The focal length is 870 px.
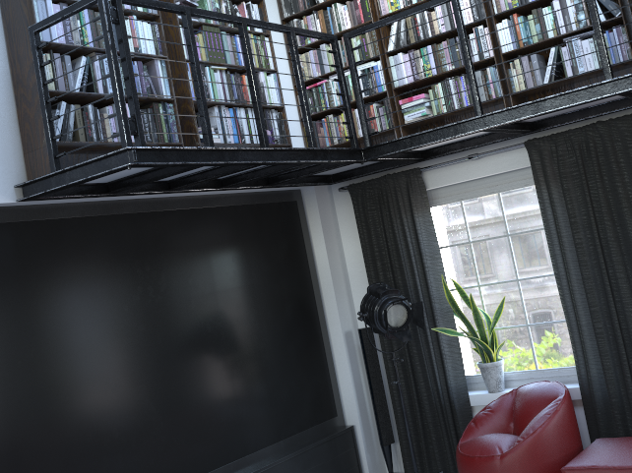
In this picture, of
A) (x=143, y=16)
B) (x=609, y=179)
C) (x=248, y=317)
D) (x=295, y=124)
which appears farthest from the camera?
(x=295, y=124)

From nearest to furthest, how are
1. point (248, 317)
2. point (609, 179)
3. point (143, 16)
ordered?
point (143, 16) < point (609, 179) < point (248, 317)

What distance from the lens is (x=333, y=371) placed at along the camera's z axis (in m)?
7.17

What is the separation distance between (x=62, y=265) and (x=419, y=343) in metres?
3.02

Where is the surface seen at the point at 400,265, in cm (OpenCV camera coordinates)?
(66, 22, 699)

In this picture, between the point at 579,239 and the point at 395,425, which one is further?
the point at 395,425

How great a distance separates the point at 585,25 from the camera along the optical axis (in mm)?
5834

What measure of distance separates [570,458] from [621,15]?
9.40 feet

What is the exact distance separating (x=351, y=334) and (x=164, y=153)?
3.20 meters

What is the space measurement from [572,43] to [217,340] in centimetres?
317

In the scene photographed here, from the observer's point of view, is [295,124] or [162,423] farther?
[295,124]

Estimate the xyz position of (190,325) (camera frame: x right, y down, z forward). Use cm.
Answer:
(-85, 61, 594)

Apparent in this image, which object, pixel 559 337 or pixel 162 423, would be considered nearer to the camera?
pixel 162 423

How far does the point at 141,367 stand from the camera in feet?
18.1

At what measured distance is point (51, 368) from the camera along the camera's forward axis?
4.97 m

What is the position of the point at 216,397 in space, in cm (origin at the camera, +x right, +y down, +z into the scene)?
(-68, 110, 602)

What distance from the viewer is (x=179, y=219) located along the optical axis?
19.8ft

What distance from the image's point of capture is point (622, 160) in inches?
235

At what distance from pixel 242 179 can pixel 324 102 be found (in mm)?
1332

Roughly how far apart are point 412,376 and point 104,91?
3.37 metres

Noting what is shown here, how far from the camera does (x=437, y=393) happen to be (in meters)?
6.86

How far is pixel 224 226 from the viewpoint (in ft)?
21.0

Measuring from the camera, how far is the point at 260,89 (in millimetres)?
6395
